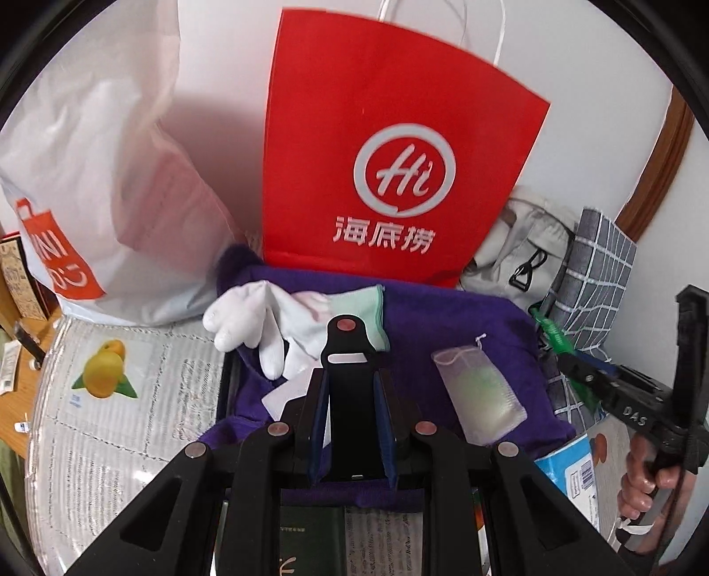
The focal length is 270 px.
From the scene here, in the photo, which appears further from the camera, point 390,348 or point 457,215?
point 390,348

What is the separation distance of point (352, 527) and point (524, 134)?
1.177 feet

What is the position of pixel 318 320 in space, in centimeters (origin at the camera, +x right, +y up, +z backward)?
(-2.8, -1.1, -24.0)

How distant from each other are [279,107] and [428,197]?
0.468 ft

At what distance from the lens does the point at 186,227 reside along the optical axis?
178 millimetres

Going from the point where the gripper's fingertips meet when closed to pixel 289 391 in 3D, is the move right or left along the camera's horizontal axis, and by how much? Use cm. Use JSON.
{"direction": "left", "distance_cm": 4.1}

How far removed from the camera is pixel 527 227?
26.7cm

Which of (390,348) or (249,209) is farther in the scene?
(249,209)

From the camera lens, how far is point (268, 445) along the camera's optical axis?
0.230ft

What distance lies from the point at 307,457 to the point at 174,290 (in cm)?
19.8

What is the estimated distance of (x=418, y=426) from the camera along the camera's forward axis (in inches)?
3.13

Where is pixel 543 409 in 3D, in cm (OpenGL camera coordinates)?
(21.7, -11.4, -23.5)

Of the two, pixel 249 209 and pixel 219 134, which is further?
pixel 249 209

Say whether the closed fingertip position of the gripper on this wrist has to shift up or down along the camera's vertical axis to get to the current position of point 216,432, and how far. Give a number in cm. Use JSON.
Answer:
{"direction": "down", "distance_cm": 5.1}

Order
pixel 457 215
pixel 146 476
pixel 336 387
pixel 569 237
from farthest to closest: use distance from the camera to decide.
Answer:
pixel 569 237 > pixel 457 215 > pixel 146 476 > pixel 336 387

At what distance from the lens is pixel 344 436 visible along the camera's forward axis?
0.364ft

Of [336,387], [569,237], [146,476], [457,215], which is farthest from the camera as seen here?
[569,237]

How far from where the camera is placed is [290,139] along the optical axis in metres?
0.170

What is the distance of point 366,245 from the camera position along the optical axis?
25.5 cm

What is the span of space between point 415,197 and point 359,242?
6.8cm

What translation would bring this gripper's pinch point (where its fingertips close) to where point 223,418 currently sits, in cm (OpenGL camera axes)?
(-9.2, -4.5, -4.0)

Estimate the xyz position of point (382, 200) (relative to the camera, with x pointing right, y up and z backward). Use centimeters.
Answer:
(2.7, 9.1, -21.6)

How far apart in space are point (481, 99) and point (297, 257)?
0.733 ft

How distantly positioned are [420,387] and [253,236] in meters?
0.250

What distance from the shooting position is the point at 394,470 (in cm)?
6.9

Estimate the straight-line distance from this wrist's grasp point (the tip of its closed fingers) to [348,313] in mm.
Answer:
138

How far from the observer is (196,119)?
0.709ft
